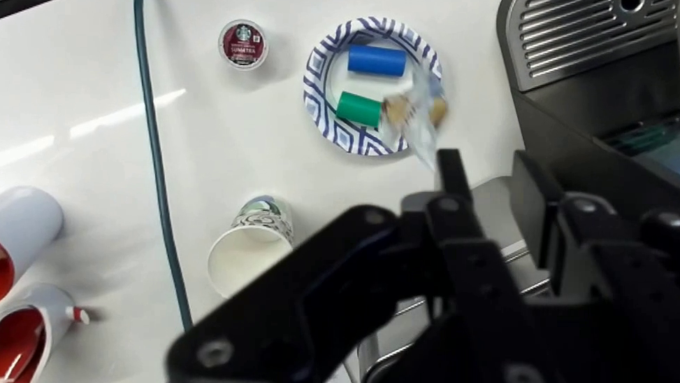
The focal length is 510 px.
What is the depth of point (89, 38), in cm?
53.8
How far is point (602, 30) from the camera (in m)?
0.559
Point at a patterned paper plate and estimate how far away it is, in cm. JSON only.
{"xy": [353, 136], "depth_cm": 57.4}
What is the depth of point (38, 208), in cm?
55.5
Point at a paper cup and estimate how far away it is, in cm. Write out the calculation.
Pixel: (254, 245)
Edges: (208, 273), (289, 211)
Size in pixels = √((289 − 208)² + (273 − 211)²) = 102 px
Real size ≈ 10.6 cm
Depth = focal length × real size / size in pixels = 510 × 10.6 / 102 = 53.0 cm
